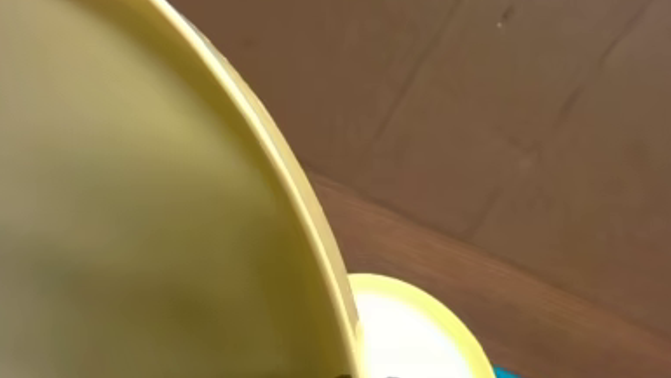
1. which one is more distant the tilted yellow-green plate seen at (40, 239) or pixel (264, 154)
The tilted yellow-green plate seen at (40, 239), by depth.
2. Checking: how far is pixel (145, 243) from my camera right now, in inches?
Its depth is about 4.2 in.
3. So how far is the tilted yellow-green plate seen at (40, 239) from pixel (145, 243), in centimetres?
About 2.6 cm.
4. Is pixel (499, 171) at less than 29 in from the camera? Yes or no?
Yes.
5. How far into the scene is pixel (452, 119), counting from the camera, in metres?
About 0.550 m from the camera.
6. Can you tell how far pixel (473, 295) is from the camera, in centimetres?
Estimated at 55.9 cm.
